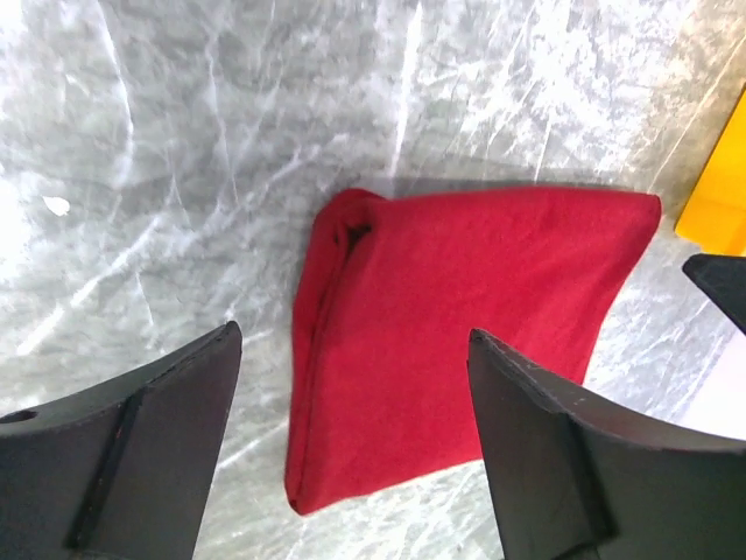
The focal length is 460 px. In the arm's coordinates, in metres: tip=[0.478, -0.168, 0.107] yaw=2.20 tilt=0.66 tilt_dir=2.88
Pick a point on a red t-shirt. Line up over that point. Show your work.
Red t-shirt: pixel (454, 338)
Going straight down, the gripper lands at: (262, 243)
Gap right in the picture ≈ 0.103 m
Gap up in the picture ≈ -0.074 m
Picture right, in the arm's axes = (cos(yaw), sin(yaw)) = (cos(2.20), sin(2.20)) = (-0.589, 0.808)
Picture up, in the arm's axes = (-sin(yaw), cos(yaw)) = (-0.808, -0.589)
Move = gap right × picture right + gap up × picture up = 0.103 × (-0.589, 0.808) + (-0.074) × (-0.808, -0.589) = (-0.001, 0.127) m
Target = tip + move = (0.478, -0.168) + (-0.001, 0.127) = (0.477, -0.041) m
Distance to move = √((-0.001)² + 0.127²) = 0.127 m
Already lined up (within 0.02 m)? 0.127 ≥ 0.02, so no
